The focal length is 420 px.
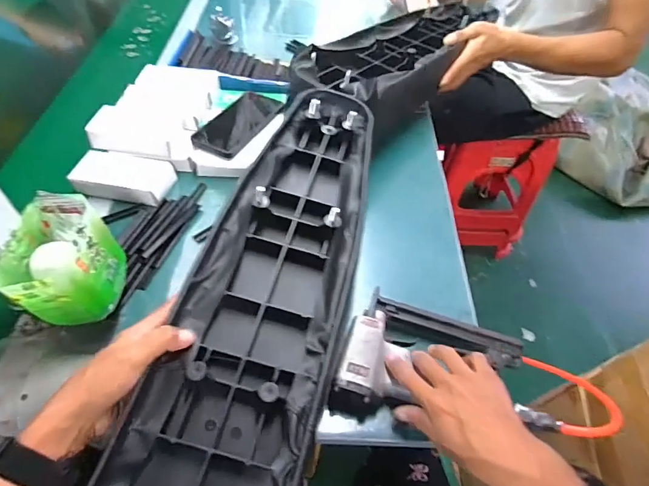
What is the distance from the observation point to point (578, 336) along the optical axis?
1401 mm

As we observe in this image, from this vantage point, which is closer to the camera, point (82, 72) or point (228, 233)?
point (228, 233)

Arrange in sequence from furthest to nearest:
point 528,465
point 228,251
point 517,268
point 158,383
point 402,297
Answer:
point 517,268
point 402,297
point 228,251
point 158,383
point 528,465

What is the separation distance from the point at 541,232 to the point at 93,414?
1.66m

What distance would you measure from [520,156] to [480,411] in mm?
1088

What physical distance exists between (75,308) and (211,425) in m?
0.18

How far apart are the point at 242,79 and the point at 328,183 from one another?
34.7 cm

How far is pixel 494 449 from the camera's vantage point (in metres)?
0.33

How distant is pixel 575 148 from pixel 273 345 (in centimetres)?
196.3

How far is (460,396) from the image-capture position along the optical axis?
362 mm

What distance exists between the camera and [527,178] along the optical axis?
1314mm

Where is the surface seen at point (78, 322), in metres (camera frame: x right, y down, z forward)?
(-0.254, 0.082, 0.432)

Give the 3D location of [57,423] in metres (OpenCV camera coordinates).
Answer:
(-0.199, 0.134, 0.311)

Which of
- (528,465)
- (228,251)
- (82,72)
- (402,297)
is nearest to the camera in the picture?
(528,465)

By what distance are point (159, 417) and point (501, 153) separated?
119.3cm

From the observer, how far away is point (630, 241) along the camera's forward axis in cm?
157.5

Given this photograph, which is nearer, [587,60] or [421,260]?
[421,260]

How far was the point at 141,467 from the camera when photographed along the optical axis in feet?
1.12

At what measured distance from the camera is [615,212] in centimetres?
175.4

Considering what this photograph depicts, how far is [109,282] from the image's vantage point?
44.1 cm

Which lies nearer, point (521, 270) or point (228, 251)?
point (228, 251)

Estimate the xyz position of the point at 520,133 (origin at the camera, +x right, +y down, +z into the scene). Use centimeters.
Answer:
(54.4, -30.5, 116.2)

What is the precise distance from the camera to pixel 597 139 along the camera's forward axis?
1921 mm
